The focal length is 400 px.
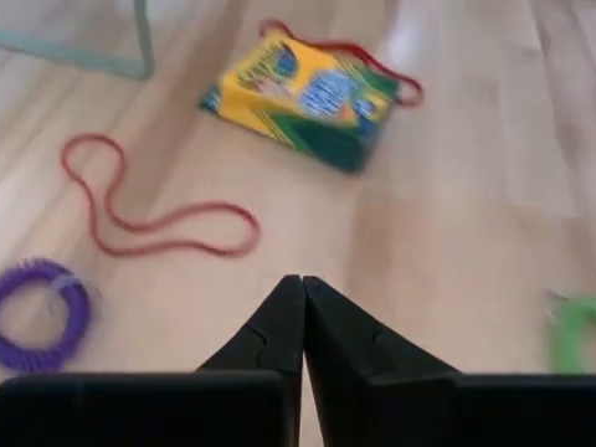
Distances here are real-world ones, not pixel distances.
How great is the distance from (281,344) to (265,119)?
0.20 m

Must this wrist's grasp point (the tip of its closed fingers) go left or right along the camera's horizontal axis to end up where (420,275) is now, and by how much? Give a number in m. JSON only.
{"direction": "right", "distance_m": 0.062}

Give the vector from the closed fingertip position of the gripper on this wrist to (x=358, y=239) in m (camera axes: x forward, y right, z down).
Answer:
(0.114, 0.031, -0.012)

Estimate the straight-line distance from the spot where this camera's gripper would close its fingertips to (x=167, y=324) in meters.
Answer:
0.10

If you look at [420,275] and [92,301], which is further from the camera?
[420,275]

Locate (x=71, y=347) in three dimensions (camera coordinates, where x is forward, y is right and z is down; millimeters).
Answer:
(162, -96, 52)

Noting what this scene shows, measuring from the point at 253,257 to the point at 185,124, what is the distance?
0.348 ft

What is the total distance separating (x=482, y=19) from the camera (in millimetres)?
389

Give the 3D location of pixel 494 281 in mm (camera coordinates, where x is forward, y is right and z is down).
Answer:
(222, 104, 31)

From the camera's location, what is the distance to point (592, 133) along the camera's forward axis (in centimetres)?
31.2

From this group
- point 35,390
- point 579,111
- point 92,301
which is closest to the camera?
point 35,390

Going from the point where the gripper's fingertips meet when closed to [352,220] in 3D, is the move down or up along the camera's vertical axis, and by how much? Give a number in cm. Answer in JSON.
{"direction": "up", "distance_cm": 2.2}

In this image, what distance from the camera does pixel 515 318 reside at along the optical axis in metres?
0.21

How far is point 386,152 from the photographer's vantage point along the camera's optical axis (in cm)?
26.7

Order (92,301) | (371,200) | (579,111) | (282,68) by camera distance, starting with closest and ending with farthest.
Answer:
1. (92,301)
2. (371,200)
3. (282,68)
4. (579,111)

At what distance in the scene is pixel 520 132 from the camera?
300mm

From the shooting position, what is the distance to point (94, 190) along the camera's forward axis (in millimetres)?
214

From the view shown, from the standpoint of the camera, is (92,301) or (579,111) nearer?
(92,301)

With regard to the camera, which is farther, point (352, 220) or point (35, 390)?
point (352, 220)

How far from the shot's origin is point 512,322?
0.21 metres

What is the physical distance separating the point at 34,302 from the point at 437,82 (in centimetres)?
30.8

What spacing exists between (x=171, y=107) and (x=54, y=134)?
74 mm

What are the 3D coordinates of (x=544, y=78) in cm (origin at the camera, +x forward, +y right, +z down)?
(34.5, 20.1, -11.9)

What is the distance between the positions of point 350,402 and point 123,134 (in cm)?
22.8

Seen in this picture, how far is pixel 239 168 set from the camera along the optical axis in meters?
0.24

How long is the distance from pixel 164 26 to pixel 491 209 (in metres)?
0.27

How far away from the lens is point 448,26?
37.3cm
